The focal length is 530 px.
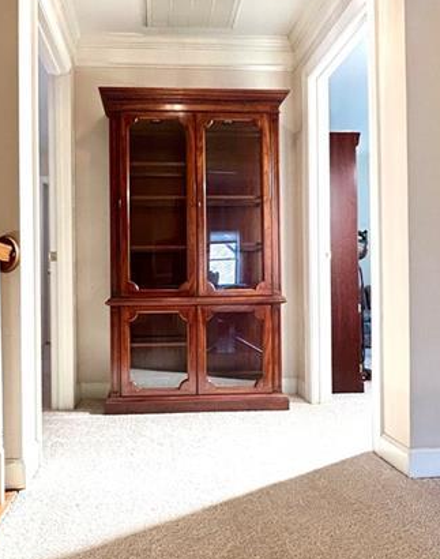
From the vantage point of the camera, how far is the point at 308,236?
130 inches

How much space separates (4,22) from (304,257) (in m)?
2.14

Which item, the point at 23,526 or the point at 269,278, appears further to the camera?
the point at 269,278

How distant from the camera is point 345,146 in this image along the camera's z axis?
370 cm

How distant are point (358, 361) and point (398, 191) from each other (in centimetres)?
176

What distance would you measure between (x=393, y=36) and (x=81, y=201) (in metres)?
2.03

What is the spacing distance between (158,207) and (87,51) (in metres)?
1.15

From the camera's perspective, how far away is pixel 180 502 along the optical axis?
65.0 inches

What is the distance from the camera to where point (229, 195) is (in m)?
3.19

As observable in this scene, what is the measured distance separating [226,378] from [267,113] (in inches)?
62.0

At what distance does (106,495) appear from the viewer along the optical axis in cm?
171

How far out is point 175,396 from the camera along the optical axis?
302cm

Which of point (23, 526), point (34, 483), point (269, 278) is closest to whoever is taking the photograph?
point (23, 526)

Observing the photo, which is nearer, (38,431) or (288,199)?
(38,431)

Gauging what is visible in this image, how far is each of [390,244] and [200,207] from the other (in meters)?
1.28

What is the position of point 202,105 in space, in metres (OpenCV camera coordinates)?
(-0.11, -1.00, 3.15)

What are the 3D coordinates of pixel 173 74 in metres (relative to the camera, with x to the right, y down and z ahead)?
(-0.31, -1.30, 3.47)

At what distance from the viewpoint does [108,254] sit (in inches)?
134

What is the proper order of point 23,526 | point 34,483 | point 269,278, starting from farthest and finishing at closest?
point 269,278 → point 34,483 → point 23,526

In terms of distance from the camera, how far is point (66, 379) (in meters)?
3.05

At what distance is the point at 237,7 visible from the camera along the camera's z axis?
3.10 metres

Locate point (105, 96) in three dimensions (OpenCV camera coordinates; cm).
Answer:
(-66, -104, 305)

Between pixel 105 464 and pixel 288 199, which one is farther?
pixel 288 199
